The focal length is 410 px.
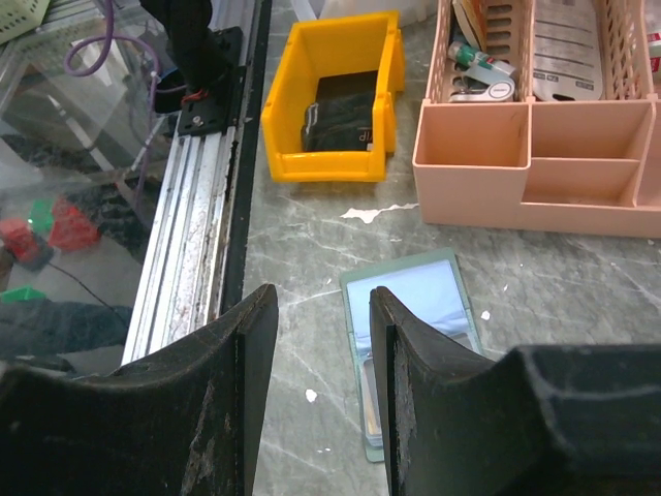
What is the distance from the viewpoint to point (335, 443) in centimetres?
31.8

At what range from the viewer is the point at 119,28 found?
2.379ft

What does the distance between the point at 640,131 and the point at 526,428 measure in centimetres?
34.7

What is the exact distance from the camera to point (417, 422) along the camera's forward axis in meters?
0.080

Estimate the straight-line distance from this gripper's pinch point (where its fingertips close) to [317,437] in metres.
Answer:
0.222

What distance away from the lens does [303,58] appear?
0.459 m

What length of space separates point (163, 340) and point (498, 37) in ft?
1.610

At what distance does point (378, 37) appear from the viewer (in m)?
0.437

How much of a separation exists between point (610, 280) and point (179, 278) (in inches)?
15.78

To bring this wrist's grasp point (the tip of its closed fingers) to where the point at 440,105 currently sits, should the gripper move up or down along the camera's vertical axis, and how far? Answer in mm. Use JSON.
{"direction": "up", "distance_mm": 130}

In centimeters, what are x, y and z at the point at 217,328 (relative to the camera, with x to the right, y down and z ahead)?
(-3.1, 2.1, 10.4)

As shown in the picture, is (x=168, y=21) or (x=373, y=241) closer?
(x=373, y=241)

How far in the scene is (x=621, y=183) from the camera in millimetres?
317

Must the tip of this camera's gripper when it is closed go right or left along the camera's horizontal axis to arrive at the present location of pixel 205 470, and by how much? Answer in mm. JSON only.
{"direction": "left", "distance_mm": 23}

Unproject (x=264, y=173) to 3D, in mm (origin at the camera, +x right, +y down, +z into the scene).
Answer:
(-84, -83, 467)

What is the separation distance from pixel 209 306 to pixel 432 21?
438 millimetres

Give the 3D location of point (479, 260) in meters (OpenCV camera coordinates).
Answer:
(0.124, 0.014, 0.356)

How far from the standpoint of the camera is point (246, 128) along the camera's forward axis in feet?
1.681

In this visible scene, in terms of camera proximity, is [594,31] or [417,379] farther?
[594,31]

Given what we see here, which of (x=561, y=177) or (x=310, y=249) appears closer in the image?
(x=561, y=177)

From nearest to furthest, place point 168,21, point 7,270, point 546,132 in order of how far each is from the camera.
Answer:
point 546,132, point 168,21, point 7,270

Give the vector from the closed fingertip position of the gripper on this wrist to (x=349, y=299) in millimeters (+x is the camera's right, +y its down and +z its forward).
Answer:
(13, 31, 213)

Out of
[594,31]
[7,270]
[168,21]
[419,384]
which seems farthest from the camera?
[7,270]

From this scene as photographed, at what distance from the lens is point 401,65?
0.431 metres

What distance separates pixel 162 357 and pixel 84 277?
18.69 inches

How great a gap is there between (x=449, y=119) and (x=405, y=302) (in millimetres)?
157

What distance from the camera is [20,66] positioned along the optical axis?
0.759m
